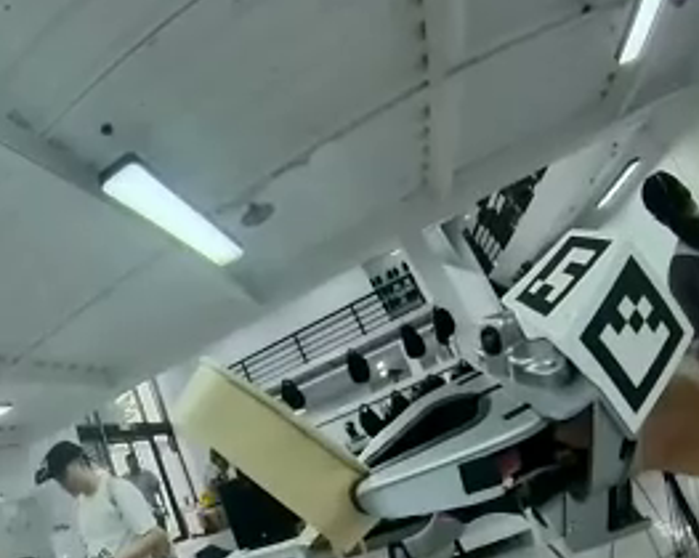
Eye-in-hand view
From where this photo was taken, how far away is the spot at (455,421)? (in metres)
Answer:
0.259 m.
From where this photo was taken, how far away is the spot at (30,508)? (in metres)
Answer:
2.950 m.
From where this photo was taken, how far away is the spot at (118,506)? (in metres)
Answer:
1.430 m.
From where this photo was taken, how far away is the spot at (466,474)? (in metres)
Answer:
0.204 m.
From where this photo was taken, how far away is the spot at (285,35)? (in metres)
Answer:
1.862 m.
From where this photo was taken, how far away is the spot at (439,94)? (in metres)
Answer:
2.697 m.
